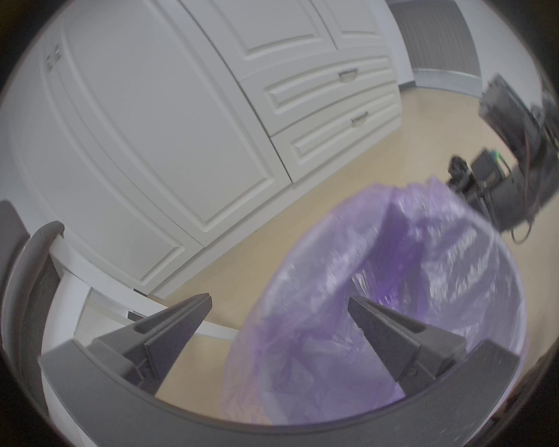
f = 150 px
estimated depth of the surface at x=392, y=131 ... 62.1 centimeters
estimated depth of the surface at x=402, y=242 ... 10.9 centimeters
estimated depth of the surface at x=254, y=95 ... 33.6 centimeters
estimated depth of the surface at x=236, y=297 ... 42.8 centimeters
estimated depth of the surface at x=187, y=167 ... 36.8 centimeters
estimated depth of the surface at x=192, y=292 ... 51.9 centimeters
